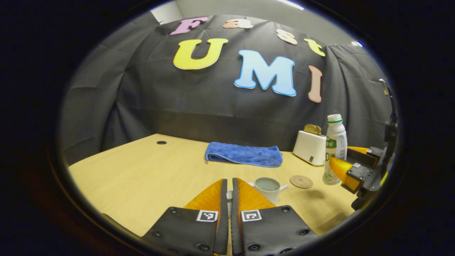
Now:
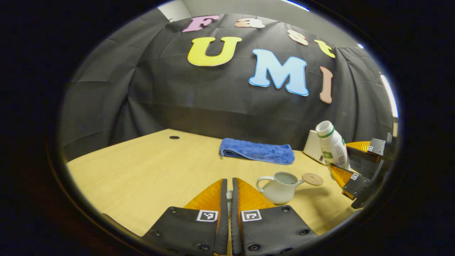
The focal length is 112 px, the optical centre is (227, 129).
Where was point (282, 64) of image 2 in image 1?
[269, 64]
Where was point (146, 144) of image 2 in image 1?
[135, 151]
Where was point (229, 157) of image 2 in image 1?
[214, 162]
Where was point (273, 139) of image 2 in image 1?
[261, 141]
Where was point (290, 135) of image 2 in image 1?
[278, 136]
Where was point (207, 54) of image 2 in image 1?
[192, 57]
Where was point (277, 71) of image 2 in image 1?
[263, 72]
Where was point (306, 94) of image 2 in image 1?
[294, 94]
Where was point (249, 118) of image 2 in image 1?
[235, 121]
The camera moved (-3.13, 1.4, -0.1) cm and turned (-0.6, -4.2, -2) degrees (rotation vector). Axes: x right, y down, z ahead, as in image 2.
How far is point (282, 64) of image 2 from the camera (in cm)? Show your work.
Same point in image 1: (269, 64)
Lens distortion: too large to triangulate
Estimated depth ≈ 56.9 cm
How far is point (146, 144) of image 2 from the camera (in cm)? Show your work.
Same point in image 1: (135, 151)
Lens distortion: too large to triangulate
Estimated depth ≈ 40.1 cm
